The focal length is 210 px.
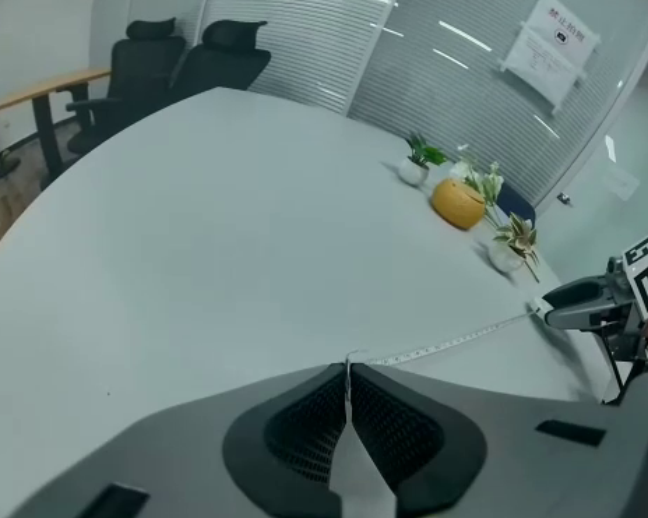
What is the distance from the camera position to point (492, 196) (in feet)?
1.32

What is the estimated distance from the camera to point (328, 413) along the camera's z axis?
85 mm

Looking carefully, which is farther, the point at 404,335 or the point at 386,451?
the point at 404,335

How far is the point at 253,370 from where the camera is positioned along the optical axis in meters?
0.11

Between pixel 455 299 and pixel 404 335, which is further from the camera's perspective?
pixel 455 299

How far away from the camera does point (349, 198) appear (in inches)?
10.94

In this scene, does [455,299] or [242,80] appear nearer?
[455,299]

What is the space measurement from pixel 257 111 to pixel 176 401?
0.59 m

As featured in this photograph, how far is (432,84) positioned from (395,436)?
3.767 ft

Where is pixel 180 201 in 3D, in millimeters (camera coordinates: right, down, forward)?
(-141, -56, 186)

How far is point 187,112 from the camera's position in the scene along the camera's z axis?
0.36 m

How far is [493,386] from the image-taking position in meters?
0.14

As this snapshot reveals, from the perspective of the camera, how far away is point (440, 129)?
0.81m

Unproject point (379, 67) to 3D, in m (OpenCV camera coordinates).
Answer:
(0.228, -0.874, 0.742)

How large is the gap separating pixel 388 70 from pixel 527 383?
45.50 inches

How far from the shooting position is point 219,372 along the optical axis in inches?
4.22

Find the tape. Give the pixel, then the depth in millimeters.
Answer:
(460,338), 169 millimeters

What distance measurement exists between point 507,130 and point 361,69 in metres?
0.73
